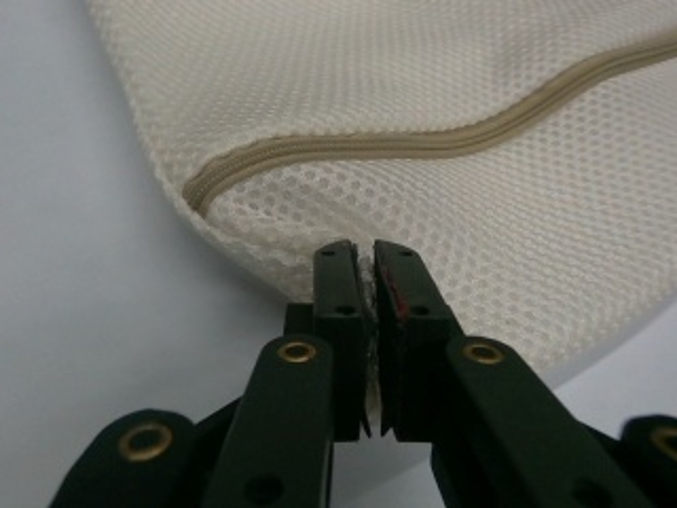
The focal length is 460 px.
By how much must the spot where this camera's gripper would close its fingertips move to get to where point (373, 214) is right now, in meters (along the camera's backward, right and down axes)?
(-0.023, 0.006, -0.019)

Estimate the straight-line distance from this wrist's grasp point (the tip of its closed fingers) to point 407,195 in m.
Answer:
0.046

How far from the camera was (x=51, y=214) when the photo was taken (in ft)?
0.489

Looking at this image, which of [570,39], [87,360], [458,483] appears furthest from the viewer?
[570,39]

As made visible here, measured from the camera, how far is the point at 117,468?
5.0 centimetres

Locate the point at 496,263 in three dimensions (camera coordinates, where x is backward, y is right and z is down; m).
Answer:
(-0.149, 0.050, 0.003)

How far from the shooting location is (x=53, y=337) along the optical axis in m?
0.133

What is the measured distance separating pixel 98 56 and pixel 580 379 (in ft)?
0.715

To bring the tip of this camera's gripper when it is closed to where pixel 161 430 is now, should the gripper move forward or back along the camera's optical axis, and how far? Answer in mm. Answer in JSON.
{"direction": "back", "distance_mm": 58}

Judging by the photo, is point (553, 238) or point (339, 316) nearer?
point (339, 316)

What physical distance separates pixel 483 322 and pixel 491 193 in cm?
6.1

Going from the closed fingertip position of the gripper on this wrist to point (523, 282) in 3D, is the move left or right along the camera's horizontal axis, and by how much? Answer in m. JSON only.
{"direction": "right", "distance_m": 0.054}

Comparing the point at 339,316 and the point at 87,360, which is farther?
the point at 87,360

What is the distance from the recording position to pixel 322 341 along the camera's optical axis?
0.071 m

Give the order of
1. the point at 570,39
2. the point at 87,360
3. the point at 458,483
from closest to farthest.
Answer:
1. the point at 458,483
2. the point at 87,360
3. the point at 570,39

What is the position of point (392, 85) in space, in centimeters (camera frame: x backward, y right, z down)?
(-17.8, 2.1, -6.5)

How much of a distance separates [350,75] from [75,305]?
12.6 cm

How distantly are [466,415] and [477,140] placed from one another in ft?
0.447

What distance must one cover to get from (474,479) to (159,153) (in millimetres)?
118

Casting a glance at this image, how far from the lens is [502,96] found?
7.23 inches

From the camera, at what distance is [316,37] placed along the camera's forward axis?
18.3cm

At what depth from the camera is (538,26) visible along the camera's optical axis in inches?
7.92

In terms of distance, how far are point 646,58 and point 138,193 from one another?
0.228m

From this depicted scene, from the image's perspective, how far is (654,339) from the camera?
0.173 metres

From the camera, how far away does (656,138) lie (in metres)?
0.194

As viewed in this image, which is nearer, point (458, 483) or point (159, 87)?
point (458, 483)

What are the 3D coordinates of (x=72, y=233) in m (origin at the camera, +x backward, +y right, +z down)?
(-0.148, -0.088, -0.007)
